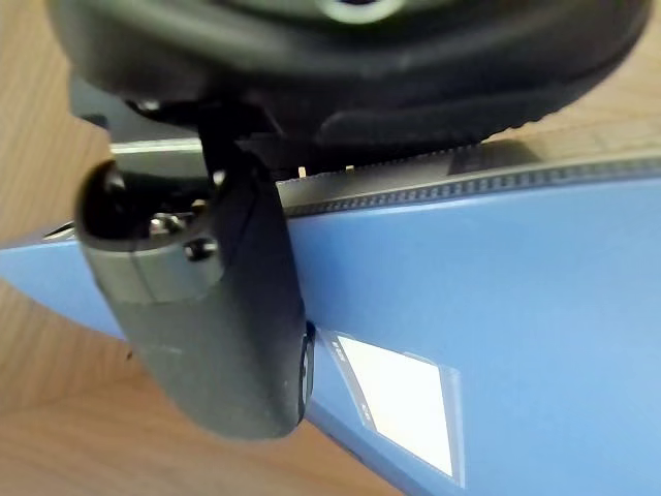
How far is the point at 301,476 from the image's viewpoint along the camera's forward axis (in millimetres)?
279

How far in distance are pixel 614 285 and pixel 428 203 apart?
33mm

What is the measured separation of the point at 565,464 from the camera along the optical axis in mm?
89

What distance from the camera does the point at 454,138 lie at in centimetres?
6.0

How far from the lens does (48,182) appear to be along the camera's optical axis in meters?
0.248

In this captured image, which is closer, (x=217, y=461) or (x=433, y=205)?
(x=433, y=205)

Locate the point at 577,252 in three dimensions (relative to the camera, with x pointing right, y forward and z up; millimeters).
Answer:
(39, 51, 0)

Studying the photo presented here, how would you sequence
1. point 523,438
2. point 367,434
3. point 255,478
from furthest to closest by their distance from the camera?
point 255,478, point 367,434, point 523,438

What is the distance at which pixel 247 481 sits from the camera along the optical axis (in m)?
0.260

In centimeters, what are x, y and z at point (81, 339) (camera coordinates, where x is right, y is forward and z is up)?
(-25.0, 30.0, -8.5)

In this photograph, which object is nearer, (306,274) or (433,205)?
(433,205)

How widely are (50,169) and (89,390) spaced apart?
22.5cm

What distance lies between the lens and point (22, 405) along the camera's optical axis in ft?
0.884

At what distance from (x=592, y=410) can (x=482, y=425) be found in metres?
0.030

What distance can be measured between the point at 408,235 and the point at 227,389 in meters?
0.048

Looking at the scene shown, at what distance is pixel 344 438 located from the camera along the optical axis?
0.425 feet

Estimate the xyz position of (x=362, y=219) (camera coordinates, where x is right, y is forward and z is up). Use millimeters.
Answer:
(5, 63, 7)

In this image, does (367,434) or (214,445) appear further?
(214,445)

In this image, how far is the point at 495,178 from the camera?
54 millimetres

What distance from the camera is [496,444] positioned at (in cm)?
9.7

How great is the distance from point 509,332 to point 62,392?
403 mm

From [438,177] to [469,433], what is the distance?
83mm

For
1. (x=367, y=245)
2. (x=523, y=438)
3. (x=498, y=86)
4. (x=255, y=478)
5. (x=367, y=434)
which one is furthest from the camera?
(x=255, y=478)
